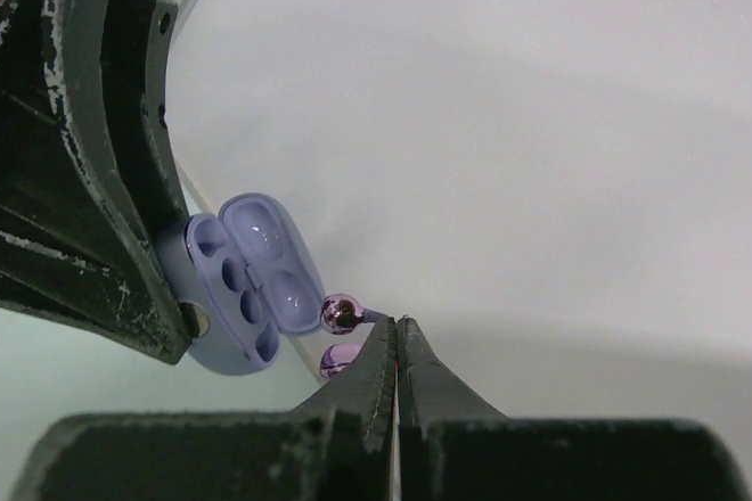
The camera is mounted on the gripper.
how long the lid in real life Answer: It's 5.7 cm long.
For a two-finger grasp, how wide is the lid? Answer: It measures about 4.0 cm.
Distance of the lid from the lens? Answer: Roughly 18.5 cm.
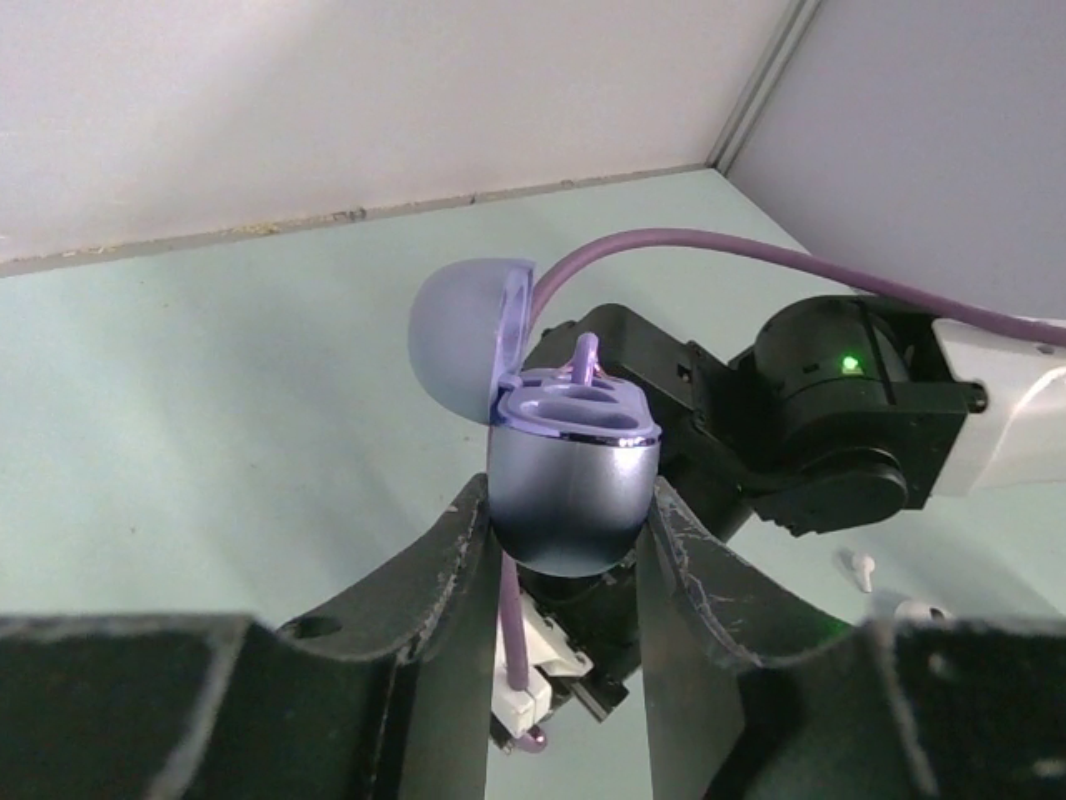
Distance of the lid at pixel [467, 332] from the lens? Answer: Roughly 10.9 cm.
